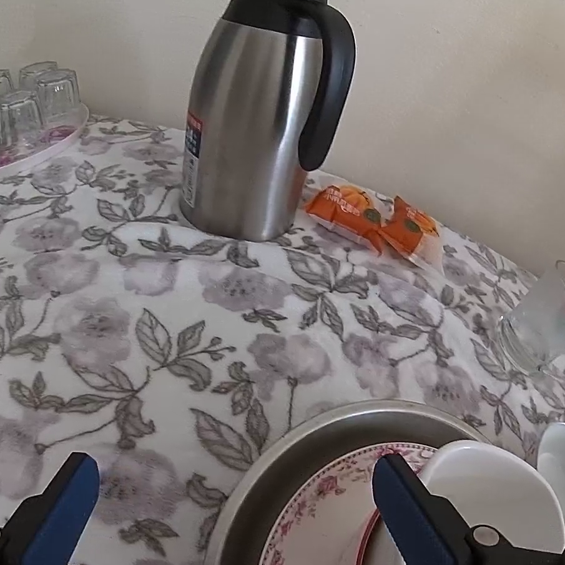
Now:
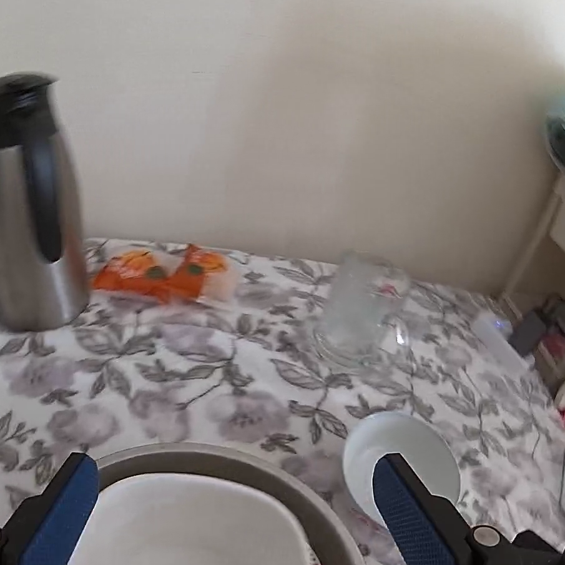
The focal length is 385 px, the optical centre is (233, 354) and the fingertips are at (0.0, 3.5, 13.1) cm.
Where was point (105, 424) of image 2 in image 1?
[318, 361]
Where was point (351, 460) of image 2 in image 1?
[541, 461]
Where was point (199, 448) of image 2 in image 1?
[434, 413]
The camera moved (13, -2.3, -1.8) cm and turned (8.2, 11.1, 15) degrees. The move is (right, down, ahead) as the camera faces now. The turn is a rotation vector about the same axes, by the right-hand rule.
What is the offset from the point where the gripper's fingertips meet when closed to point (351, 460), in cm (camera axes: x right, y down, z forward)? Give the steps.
In image 1: (541, 461)
Lens distortion: too large to triangulate
Depth by eye ≈ 29.9 cm
Right of the camera ≈ 9.8 cm
Down from the camera ≈ 8.8 cm
Offset = (right, down, depth) − fingertips = (9.8, 8.8, 29.9) − (0.0, 3.5, 13.1) = (9.8, 5.3, 16.8) cm
Between the fingers? no
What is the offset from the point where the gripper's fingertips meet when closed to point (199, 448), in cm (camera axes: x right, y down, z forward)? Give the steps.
In image 1: (434, 413)
Lens distortion: too large to triangulate
Depth by eye ≈ 26.8 cm
Right of the camera ≈ -2.4 cm
Down from the camera ≈ 6.7 cm
Offset = (right, down, depth) − fingertips = (-2.4, 6.7, 26.8) − (0.0, 3.5, 13.1) = (-2.4, 3.2, 13.7) cm
Between the fingers? no
